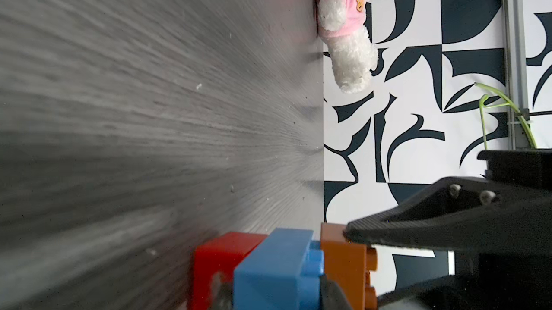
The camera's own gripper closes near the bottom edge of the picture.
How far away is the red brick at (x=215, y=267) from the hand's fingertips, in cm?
2.3 cm in a straight line.
